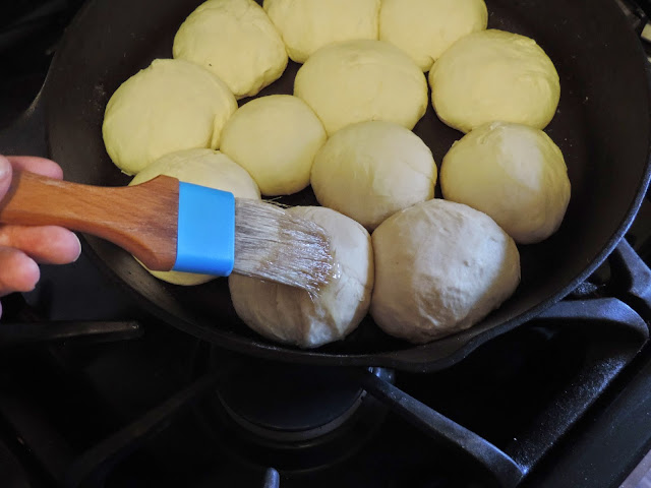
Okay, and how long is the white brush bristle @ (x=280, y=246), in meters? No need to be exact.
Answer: approx. 0.05 meters
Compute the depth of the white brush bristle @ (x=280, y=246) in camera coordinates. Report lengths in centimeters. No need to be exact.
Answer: approx. 36 centimeters
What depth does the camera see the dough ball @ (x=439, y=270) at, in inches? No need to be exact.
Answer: approx. 15 inches
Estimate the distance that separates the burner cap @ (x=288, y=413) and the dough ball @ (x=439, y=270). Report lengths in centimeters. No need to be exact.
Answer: approx. 11 centimeters
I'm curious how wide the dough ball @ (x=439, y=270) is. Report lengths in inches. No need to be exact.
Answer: approx. 3 inches
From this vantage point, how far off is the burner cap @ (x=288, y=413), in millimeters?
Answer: approx. 424 millimeters
